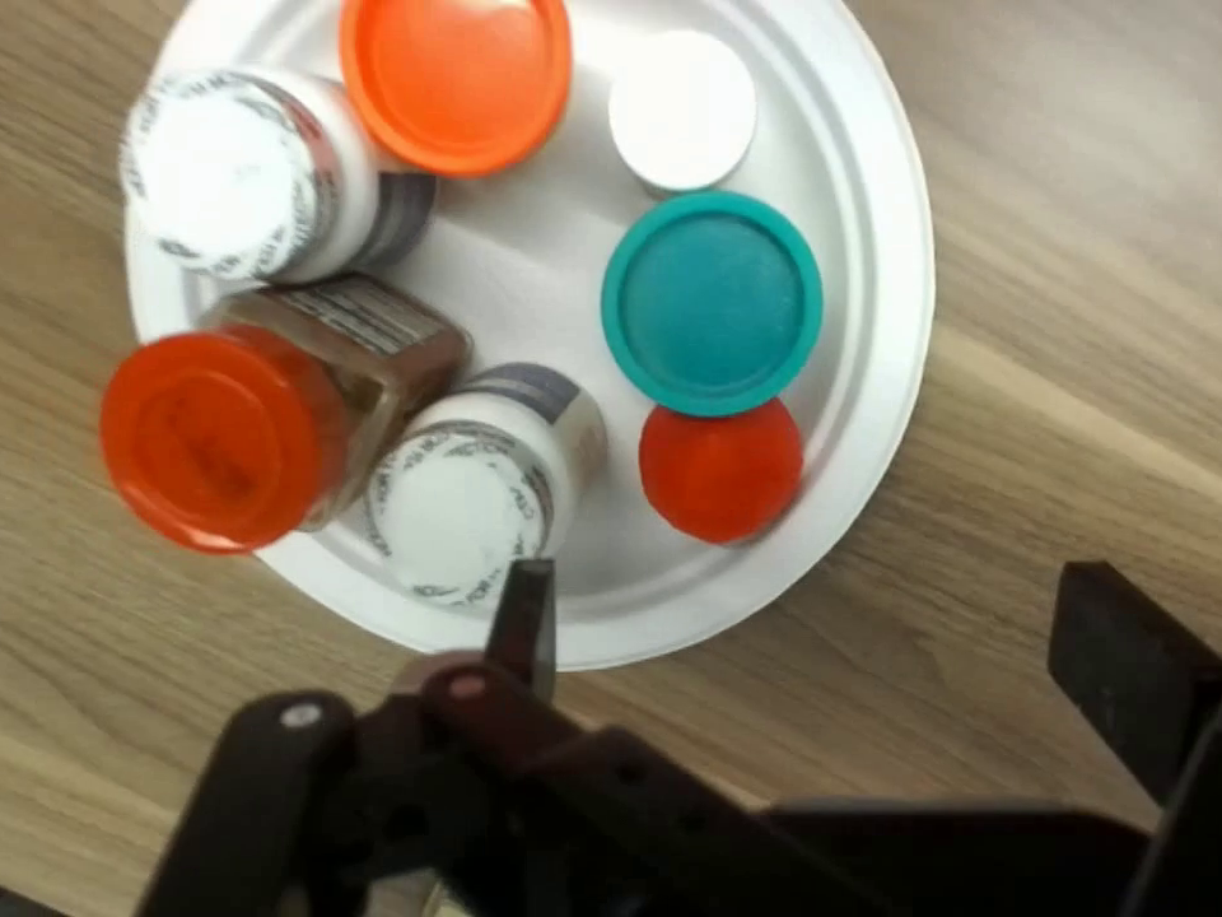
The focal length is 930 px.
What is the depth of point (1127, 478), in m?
0.27
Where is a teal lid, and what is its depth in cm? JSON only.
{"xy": [712, 305], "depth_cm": 22.0}
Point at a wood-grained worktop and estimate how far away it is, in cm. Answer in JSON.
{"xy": [1137, 330], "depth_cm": 26.1}
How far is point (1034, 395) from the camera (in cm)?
26.8
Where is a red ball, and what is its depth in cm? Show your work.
Position in the image: (719, 475)
Edges: (642, 480), (802, 467)
Size in the image = √((802 − 642)² + (480 − 467)²) = 161 px
True size ≈ 4.2 cm
Depth = focal length × true size / size in the image = 930 × 4.2 / 161 = 24.3 cm
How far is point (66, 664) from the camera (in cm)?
32.3
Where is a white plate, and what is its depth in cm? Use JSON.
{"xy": [890, 293], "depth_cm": 24.8}
